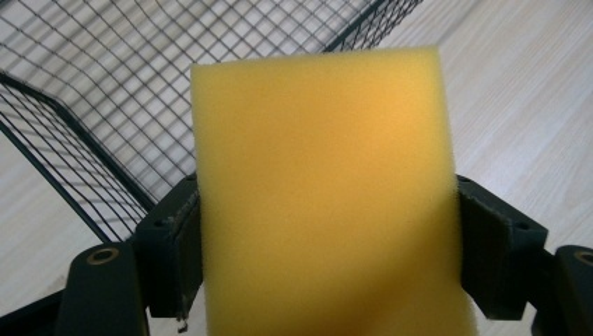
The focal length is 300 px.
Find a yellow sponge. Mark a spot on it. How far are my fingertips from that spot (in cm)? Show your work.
Where the fingertips would meet: pixel (322, 188), depth ≈ 11.4 cm
Yellow sponge: pixel (332, 254), depth ≈ 7.0 cm
Ahead = object depth − fingertip depth = 7.0 − 11.4 = -4.4 cm
Right of the fingertips ≈ -0.1 cm
Down from the fingertips ≈ 1.2 cm
Straight-line distance = √(ahead² + right² + down²) = √((-4.4)² + (-0.1)² + 1.2²) = 4.6 cm
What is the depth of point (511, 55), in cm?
23.3
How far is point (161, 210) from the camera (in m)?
0.069
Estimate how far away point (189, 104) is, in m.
0.227
